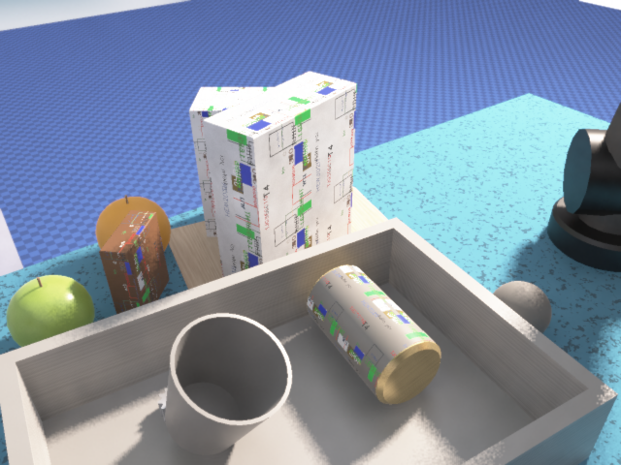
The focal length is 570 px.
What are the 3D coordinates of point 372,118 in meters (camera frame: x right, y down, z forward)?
(0.309, -0.571, 2.848)

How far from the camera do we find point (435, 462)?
43.7 cm

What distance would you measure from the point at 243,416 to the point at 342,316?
11.6cm

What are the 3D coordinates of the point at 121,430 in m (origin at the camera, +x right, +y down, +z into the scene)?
(-0.154, 0.162, 0.464)

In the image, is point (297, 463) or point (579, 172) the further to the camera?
point (579, 172)

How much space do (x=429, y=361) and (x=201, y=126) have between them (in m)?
0.336

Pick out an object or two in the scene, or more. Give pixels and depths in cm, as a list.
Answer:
- cup (223, 382): 47.4 cm
- can (374, 334): 46.4 cm
- box (135, 262): 53.5 cm

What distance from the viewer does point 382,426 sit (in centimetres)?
46.4

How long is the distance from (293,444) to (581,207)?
1.287 feet

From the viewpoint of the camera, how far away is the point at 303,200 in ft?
1.860

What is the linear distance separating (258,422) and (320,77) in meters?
0.356

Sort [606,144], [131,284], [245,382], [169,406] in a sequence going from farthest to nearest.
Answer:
[606,144] > [131,284] > [245,382] > [169,406]

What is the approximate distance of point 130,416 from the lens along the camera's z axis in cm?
47.5

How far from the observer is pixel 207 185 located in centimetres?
64.6

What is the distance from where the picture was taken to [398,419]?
18.48 inches

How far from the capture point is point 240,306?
0.519 meters

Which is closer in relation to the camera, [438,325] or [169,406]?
[169,406]

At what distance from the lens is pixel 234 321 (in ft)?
1.438
